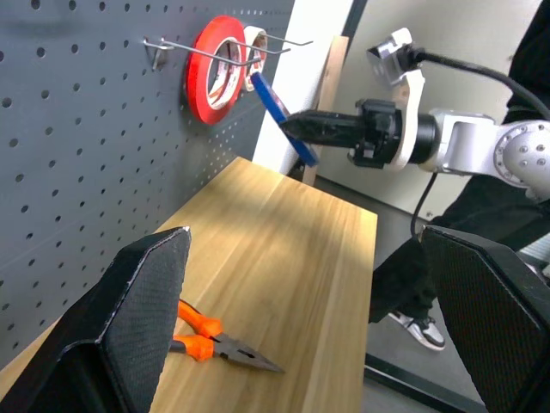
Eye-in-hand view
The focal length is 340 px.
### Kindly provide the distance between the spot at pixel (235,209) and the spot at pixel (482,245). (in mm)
They're about 430mm apart.

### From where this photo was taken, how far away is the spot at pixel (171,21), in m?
Looks like 0.285m.

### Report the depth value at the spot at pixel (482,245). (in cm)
Close to 7.8cm.

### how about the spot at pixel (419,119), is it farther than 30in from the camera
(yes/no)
no

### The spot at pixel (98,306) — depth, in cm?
About 6.3cm from the camera.

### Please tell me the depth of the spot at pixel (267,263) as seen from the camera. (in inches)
16.6in.

